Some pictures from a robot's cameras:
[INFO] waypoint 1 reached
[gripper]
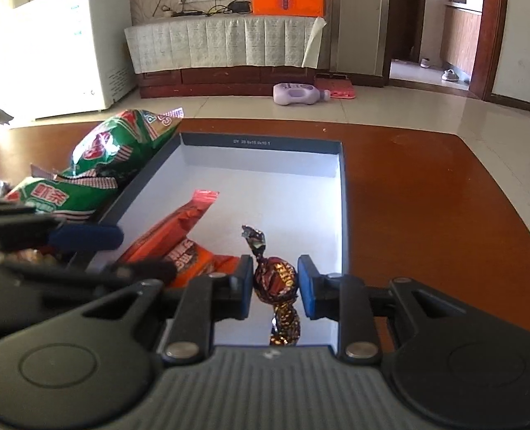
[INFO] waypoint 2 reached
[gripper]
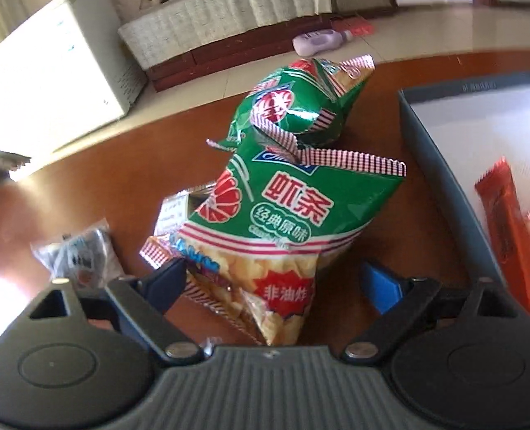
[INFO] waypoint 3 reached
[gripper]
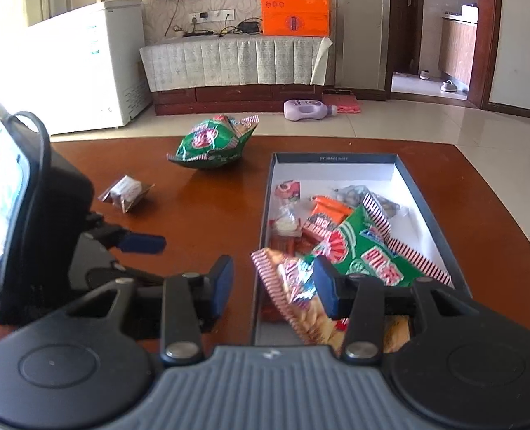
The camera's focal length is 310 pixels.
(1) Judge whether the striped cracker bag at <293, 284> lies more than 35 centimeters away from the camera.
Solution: Nope.
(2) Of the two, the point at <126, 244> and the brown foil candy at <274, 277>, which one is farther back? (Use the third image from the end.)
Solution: point at <126, 244>
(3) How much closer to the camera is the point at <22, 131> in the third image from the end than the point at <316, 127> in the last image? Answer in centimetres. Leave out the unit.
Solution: 122.0
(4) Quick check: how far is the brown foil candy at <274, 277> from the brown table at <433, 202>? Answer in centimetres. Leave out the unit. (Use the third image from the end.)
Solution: 22.4
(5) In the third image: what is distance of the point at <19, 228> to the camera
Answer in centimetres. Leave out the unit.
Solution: 9.2
